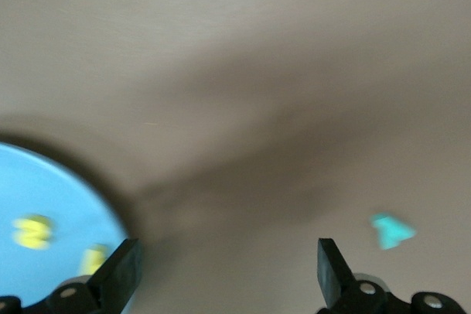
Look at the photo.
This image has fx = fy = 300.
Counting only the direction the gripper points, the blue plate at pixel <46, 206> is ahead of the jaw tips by 6 cm.
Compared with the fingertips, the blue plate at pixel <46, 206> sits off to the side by 14 cm left.
